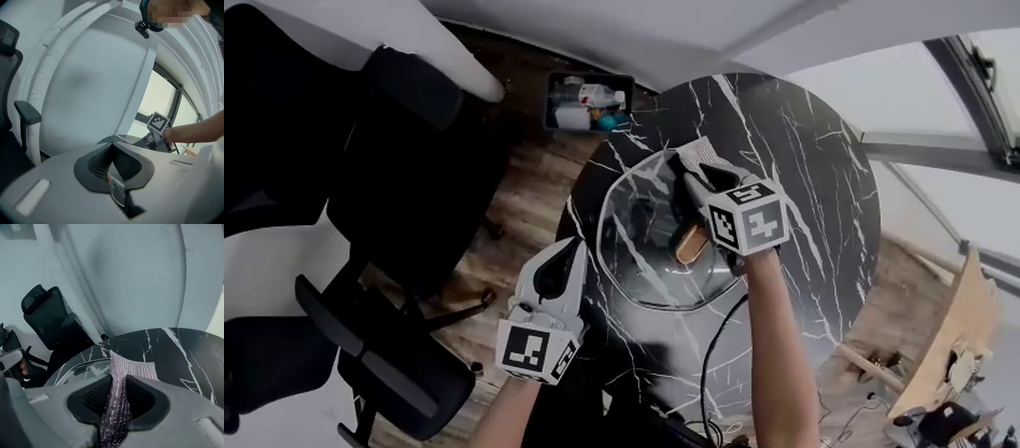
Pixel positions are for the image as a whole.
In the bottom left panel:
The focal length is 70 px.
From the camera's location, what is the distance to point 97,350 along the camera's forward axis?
222 millimetres

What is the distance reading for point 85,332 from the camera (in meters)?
0.64

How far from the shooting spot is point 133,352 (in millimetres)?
173

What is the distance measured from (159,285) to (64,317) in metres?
0.83

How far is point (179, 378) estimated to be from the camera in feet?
0.31

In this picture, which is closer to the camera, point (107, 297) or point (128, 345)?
point (128, 345)

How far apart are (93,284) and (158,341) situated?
0.60 m

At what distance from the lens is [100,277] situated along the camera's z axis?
1.308 feet

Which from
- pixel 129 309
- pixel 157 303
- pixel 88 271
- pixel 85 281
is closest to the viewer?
pixel 157 303

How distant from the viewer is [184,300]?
0.450 feet

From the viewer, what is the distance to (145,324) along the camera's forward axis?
1.194 feet

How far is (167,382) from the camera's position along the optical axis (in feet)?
0.33

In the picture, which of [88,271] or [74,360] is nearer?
[74,360]

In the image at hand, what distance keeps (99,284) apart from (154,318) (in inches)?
16.98

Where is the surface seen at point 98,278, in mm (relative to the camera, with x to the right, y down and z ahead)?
(-98, -376, 416)

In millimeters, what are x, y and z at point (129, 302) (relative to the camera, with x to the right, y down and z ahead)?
(89, -171, 357)

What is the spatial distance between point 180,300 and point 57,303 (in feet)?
2.99
